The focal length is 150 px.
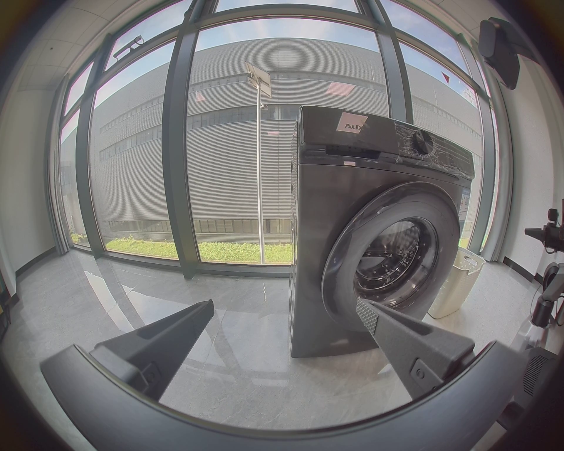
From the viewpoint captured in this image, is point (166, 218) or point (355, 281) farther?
point (166, 218)

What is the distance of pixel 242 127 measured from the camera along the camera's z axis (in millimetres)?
819

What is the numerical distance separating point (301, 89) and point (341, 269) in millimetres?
1007

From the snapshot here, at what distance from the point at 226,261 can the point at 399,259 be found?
1076 millimetres

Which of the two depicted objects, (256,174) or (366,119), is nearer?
(366,119)

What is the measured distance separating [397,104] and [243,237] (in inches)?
54.43

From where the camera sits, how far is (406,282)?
395 millimetres

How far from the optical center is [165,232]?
104.6cm

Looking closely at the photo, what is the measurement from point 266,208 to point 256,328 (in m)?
0.695

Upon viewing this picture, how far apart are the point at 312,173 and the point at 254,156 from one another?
2.317 ft

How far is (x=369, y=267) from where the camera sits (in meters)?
0.377

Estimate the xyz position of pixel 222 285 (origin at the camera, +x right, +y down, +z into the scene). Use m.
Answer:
(-0.400, 0.412, 0.961)

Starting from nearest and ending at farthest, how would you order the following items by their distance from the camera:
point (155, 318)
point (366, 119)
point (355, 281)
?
point (366, 119) → point (355, 281) → point (155, 318)

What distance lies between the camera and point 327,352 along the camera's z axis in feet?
1.586

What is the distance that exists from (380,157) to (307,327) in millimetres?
507

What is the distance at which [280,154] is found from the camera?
0.867 metres

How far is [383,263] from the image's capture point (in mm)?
380

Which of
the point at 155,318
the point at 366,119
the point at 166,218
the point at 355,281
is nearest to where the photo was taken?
the point at 366,119

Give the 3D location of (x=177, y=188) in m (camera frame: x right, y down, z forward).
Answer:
(-0.659, -0.230, 0.840)

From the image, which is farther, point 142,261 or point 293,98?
point 142,261

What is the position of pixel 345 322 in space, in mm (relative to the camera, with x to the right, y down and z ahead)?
(185, 282, 373)

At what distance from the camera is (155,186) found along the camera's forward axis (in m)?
0.927

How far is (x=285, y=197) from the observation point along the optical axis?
0.950 metres
